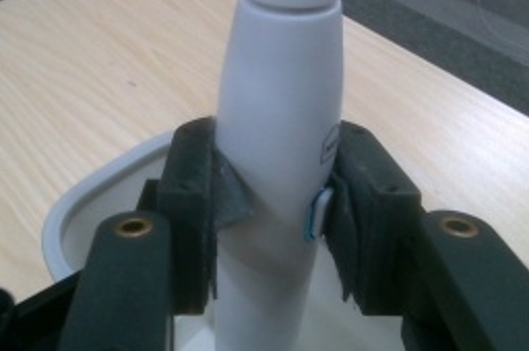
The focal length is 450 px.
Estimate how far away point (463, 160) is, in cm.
31.2
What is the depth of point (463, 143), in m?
0.322
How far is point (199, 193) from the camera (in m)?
0.074
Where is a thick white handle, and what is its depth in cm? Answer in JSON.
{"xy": [282, 83], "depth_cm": 7.9}
